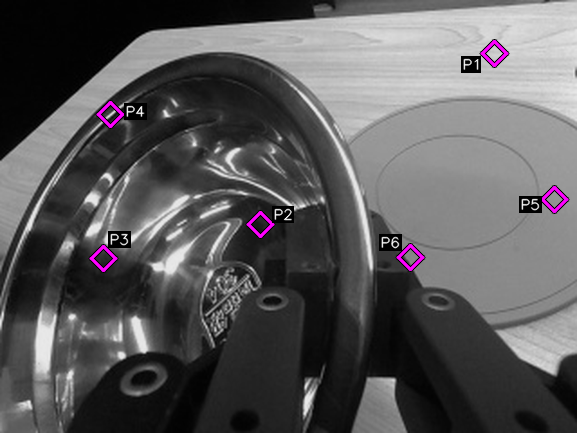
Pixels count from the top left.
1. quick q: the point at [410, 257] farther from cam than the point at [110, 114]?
Yes.
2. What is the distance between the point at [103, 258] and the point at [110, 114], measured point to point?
58 mm.
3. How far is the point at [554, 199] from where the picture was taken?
192 mm.
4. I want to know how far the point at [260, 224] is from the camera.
138 mm.
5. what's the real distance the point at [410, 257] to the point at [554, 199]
77 mm.
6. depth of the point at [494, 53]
281 mm.
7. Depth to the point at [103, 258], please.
159 mm.
